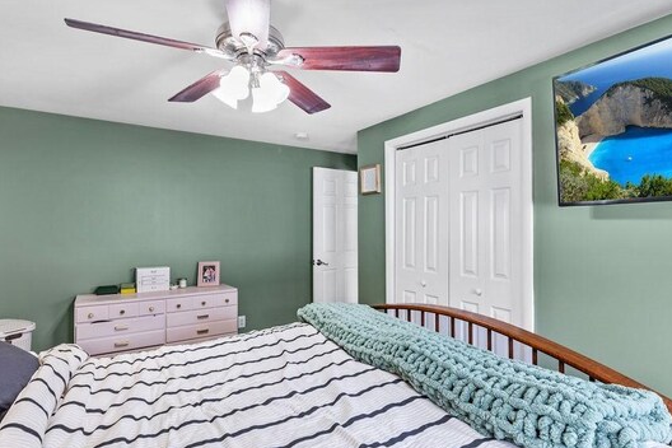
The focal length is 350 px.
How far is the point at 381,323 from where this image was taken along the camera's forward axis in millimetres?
1700

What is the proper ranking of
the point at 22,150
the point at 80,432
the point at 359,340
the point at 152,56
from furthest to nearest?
the point at 22,150 > the point at 152,56 > the point at 359,340 > the point at 80,432

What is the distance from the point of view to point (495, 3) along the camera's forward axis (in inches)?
61.0

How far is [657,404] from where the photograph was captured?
880mm

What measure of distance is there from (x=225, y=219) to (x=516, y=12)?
309 cm

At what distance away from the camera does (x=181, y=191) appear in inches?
140

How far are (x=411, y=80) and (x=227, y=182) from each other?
226cm

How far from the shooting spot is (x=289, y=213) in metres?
4.15

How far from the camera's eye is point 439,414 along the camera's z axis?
1.06 metres

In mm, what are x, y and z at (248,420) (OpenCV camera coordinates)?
(-261, 590, 1062)

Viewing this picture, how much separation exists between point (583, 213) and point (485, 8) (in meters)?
1.17

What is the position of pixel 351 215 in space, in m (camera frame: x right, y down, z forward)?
(0.20, -0.10, 4.32)

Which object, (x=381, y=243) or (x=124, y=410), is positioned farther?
(x=381, y=243)

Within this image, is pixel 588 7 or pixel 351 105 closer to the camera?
pixel 588 7

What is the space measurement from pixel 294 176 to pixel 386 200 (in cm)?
141

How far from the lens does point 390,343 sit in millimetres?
1387

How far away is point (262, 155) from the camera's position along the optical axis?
4010 mm

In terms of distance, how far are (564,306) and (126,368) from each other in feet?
7.29

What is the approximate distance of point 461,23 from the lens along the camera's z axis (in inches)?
67.1

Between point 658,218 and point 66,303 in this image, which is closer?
point 658,218

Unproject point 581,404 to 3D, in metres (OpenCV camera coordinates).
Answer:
(0.59, 0.43, 0.84)

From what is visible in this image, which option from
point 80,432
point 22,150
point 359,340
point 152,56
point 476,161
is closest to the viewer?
point 80,432

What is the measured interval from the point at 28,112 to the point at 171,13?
219cm
